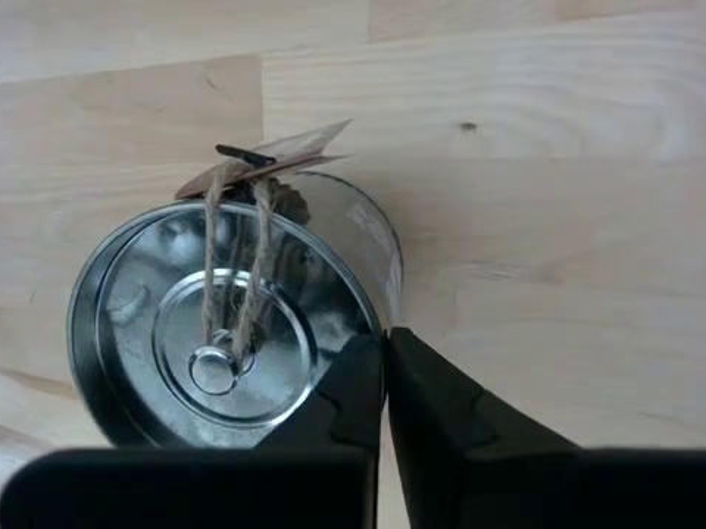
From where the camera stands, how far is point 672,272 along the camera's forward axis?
166 millimetres

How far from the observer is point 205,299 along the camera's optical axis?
0.107 m

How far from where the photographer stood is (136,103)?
0.242 m

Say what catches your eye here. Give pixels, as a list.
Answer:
- paper tag (297, 149)

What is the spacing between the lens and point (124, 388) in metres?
0.118

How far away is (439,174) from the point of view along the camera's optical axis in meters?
0.190

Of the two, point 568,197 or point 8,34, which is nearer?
point 568,197

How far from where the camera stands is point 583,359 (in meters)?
0.181

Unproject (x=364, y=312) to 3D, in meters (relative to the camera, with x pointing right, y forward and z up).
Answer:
(0.002, 0.101, -0.010)

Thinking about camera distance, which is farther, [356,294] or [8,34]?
[8,34]

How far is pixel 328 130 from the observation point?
202 millimetres

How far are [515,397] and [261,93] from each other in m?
0.170

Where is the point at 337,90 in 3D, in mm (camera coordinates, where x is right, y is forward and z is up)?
(-7, 200, 73)

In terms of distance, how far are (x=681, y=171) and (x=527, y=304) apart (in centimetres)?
6.7

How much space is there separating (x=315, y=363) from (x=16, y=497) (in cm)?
7.9

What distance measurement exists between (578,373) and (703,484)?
6.32 inches

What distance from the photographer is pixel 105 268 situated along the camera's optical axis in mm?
113

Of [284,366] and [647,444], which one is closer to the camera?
[284,366]
